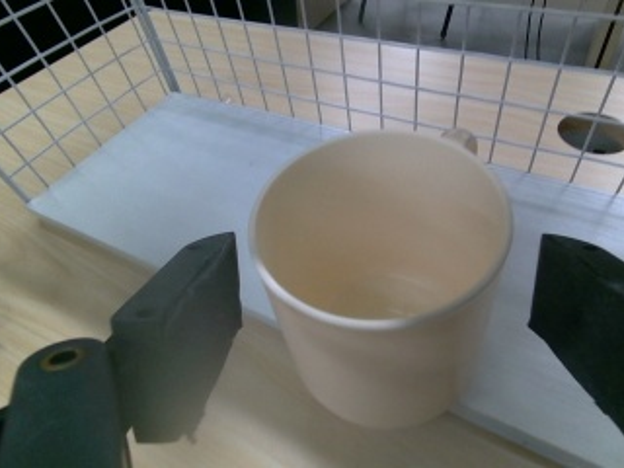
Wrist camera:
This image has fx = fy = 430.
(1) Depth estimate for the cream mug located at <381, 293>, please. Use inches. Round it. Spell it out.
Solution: Eight inches.
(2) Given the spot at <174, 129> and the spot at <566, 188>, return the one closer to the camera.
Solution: The spot at <566, 188>.
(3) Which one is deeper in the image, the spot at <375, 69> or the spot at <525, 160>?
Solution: The spot at <375, 69>.
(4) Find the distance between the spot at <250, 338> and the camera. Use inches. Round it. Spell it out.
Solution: Nine inches.
